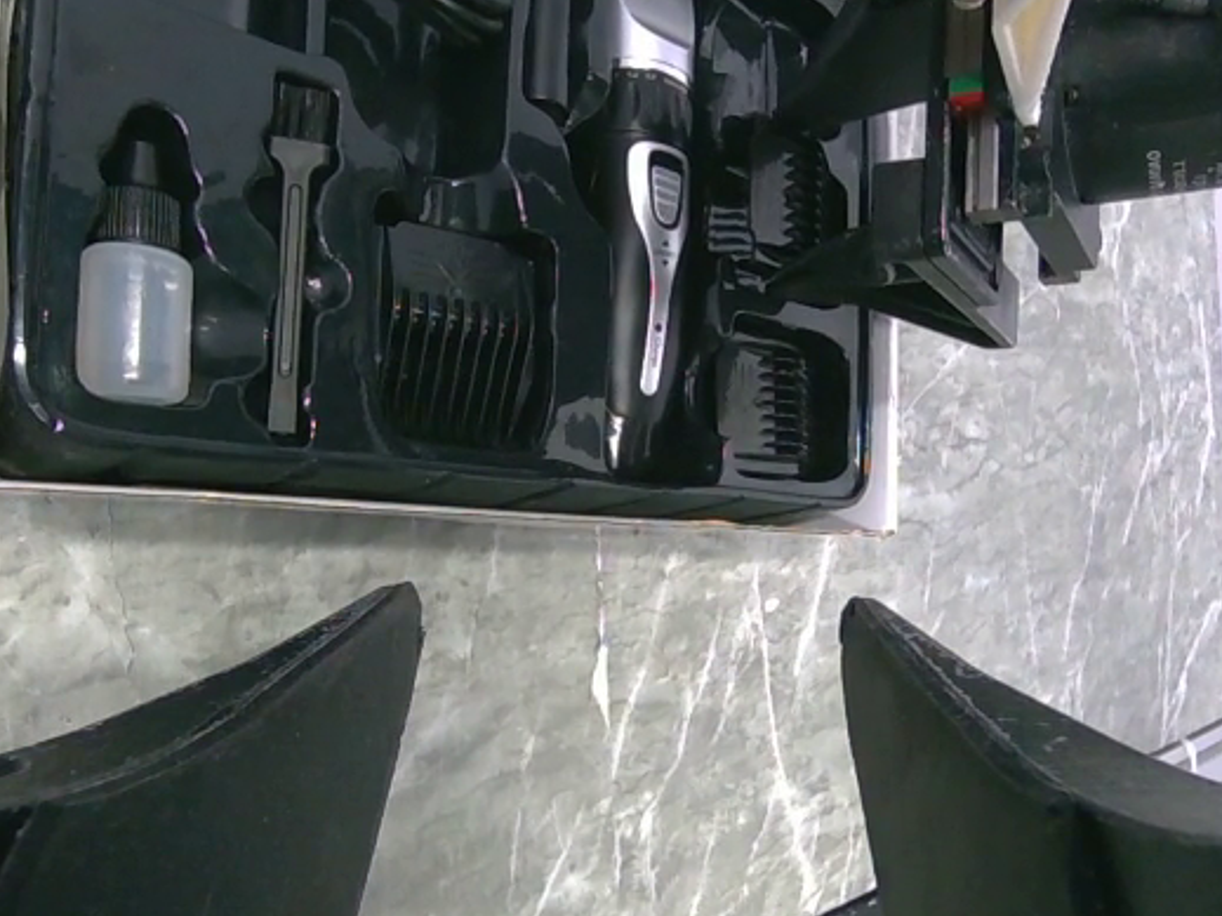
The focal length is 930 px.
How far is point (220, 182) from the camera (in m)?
0.196
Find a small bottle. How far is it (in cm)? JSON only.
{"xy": [137, 274], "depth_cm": 18.4}
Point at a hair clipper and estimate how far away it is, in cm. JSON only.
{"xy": [639, 166], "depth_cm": 27.6}
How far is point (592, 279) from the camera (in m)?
0.262
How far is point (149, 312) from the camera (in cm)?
18.6
